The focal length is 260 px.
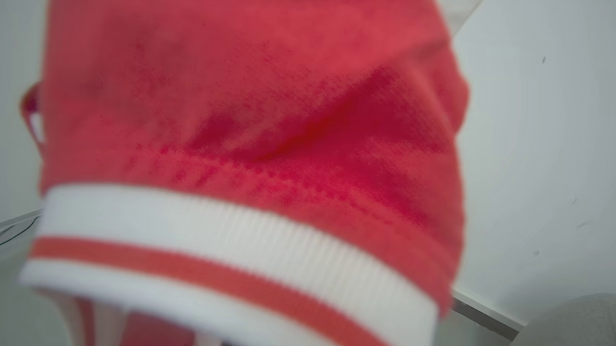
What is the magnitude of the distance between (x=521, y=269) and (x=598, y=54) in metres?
0.40

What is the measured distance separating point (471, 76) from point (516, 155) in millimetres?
166

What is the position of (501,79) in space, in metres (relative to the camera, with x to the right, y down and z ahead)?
(0.336, -0.164, 0.436)

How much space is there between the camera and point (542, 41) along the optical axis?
389mm

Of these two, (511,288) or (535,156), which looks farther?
(511,288)

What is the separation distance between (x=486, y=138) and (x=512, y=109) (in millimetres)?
64

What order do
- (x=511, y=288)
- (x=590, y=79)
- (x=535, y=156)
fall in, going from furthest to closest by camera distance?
(x=511, y=288) → (x=535, y=156) → (x=590, y=79)

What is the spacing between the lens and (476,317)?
1.878ft

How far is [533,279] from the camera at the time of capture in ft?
1.59

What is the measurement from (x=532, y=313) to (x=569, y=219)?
233 mm

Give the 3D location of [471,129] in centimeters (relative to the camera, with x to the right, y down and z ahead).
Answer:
(31.2, -8.4, 48.3)

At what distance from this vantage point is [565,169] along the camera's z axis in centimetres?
41.1

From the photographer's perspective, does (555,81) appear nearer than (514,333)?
Yes

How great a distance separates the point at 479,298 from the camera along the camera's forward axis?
56.3 centimetres

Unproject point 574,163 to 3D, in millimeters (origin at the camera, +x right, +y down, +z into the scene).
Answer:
(450, -18, 401)

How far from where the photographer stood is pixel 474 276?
557mm

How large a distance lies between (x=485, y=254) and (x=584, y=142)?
0.910 feet

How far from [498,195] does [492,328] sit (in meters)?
0.34

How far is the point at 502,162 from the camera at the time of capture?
468 millimetres

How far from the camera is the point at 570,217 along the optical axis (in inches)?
16.64

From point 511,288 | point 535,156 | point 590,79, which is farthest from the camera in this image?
point 511,288

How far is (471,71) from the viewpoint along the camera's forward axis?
1.506 feet
